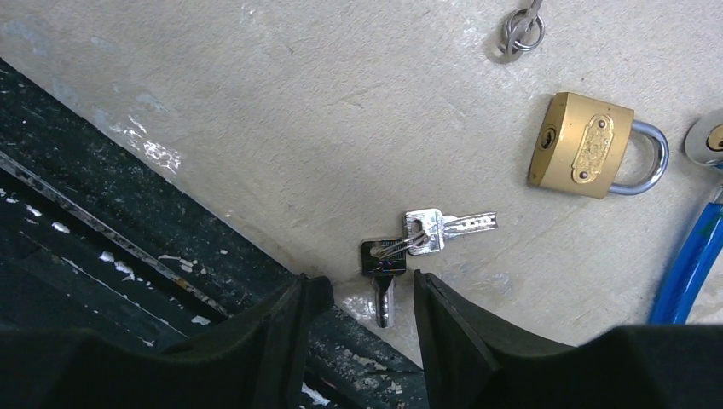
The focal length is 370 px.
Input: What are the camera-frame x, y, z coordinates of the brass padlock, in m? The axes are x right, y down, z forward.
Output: (0.083, -0.032, 0.139)
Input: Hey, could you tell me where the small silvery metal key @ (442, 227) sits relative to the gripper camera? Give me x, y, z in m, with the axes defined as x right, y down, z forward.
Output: (0.031, 0.007, 0.152)
